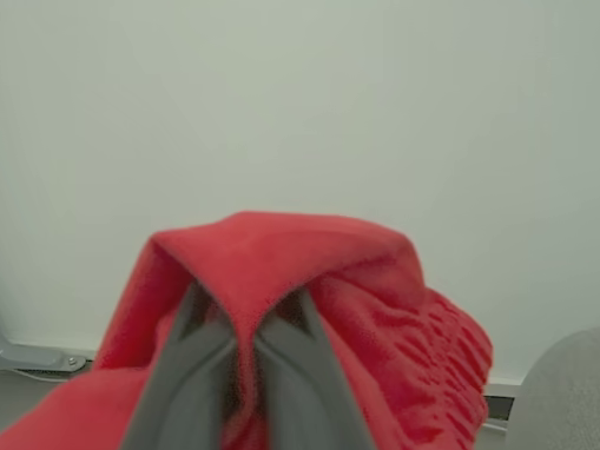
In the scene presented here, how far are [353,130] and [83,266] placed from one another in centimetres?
50.4

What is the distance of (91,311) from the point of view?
0.97 m

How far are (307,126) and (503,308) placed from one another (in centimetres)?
35.7

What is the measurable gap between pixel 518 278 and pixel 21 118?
74.6 centimetres

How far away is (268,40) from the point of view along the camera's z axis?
2.384 ft

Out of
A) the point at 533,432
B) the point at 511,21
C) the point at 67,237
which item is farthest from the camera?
the point at 67,237

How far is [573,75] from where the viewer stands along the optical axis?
0.67 m

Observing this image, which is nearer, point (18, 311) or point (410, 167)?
point (410, 167)

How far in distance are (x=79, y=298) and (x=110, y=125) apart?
327mm

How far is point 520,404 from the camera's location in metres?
0.57

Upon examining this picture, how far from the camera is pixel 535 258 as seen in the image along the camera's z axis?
0.78m

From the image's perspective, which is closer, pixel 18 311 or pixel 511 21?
pixel 511 21

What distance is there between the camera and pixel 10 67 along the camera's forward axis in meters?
0.81

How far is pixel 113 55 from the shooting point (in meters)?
0.78

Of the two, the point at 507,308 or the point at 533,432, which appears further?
the point at 507,308

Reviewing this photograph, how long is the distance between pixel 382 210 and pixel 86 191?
449mm

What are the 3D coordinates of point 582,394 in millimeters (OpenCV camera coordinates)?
(216, 130, 478)

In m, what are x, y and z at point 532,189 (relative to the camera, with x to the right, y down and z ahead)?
(0.279, -0.044, 0.740)

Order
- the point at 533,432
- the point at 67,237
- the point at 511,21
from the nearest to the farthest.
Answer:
the point at 533,432 < the point at 511,21 < the point at 67,237

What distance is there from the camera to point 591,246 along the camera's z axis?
757 millimetres

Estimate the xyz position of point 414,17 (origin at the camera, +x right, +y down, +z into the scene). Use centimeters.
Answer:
(13.1, -24.0, 67.9)

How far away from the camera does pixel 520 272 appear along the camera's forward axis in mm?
789

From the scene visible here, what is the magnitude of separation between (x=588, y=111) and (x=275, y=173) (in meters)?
0.38
